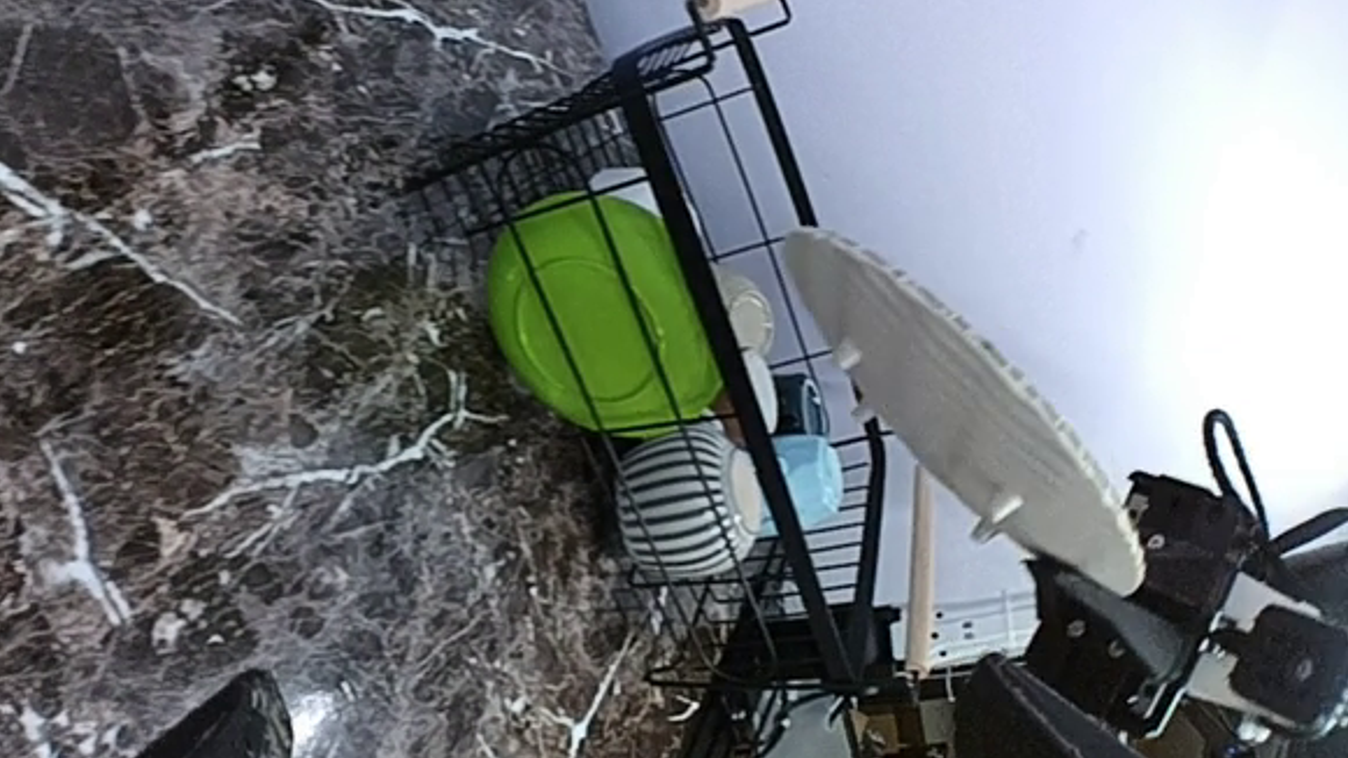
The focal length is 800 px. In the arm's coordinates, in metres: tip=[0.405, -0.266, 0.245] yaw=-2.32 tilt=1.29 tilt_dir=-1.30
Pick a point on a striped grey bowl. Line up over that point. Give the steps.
Striped grey bowl: at (686, 491)
Going straight down, the gripper lands at: (8, 647)
Gap right in the picture ≈ 0.335 m
Gap up in the picture ≈ 0.139 m
Picture right, in the arm's axes = (cos(yaw), sin(yaw)) = (cos(-2.32), sin(-2.32)) = (-0.681, -0.732)
Picture up, in the arm's axes = (-sin(yaw), cos(yaw)) = (0.732, -0.681)
Move = gap right × picture right + gap up × picture up = 0.335 × (-0.681, -0.732) + 0.139 × (0.732, -0.681) = (-0.126, -0.340) m
Target = tip + move = (0.405, -0.266) + (-0.126, -0.340) = (0.279, -0.606) m
Length of the move = √((-0.126)² + (-0.340)²) = 0.363 m
Lined up to begin with (within 0.02 m)? 0.363 ≥ 0.02, so no
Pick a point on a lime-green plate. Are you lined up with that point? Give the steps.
Lime-green plate: at (558, 233)
Going straight down, the gripper lands at: (8, 647)
Gap right in the picture ≈ 0.189 m
Gap up in the picture ≈ 0.240 m
Picture right, in the arm's axes = (cos(yaw), sin(yaw)) = (cos(-2.32), sin(-2.32)) = (-0.681, -0.732)
Picture up, in the arm's axes = (-sin(yaw), cos(yaw)) = (0.732, -0.681)
Move = gap right × picture right + gap up × picture up = 0.189 × (-0.681, -0.732) + 0.240 × (0.732, -0.681) = (0.047, -0.302) m
Target = tip + move = (0.405, -0.266) + (0.047, -0.302) = (0.452, -0.568) m
Length of the move = √(0.047² + (-0.302)²) = 0.306 m
Lined up (within 0.02 m)? 0.306 ≥ 0.02, so no
